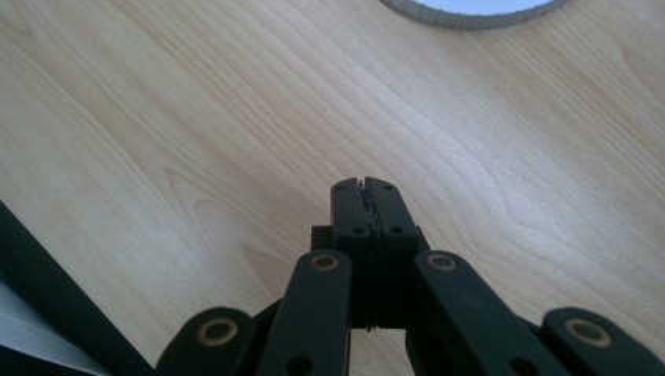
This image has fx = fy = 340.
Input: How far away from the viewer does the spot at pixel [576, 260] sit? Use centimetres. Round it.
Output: It's 19 cm away.
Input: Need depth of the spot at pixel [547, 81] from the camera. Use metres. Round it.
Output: Maybe 0.19 m.
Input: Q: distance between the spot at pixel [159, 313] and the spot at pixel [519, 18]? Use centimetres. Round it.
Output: They're about 28 cm apart.
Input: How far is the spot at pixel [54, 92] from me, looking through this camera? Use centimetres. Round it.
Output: 23 cm or so.
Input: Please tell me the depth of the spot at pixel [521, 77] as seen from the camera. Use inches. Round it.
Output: Around 8 in.
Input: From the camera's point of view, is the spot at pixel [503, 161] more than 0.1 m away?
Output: Yes
